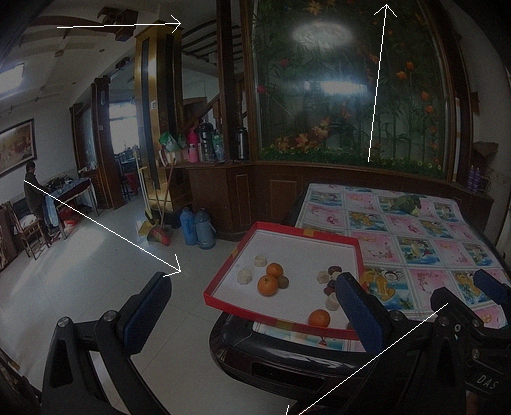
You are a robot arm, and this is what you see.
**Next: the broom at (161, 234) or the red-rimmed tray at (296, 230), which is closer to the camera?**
The red-rimmed tray

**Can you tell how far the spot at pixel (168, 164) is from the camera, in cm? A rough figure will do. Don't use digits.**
One hundred eighty-two centimetres

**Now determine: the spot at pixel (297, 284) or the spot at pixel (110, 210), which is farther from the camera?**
The spot at pixel (110, 210)

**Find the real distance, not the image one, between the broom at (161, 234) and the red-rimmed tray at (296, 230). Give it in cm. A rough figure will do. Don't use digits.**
One hundred seventy-six centimetres

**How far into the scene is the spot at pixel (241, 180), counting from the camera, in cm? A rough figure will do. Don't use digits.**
One hundred sixty-six centimetres

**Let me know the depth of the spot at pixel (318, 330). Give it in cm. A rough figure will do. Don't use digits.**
Twenty-three centimetres

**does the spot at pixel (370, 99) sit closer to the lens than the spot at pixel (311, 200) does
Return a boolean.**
False

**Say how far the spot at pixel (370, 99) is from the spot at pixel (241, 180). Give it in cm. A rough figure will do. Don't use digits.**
One hundred twenty-nine centimetres

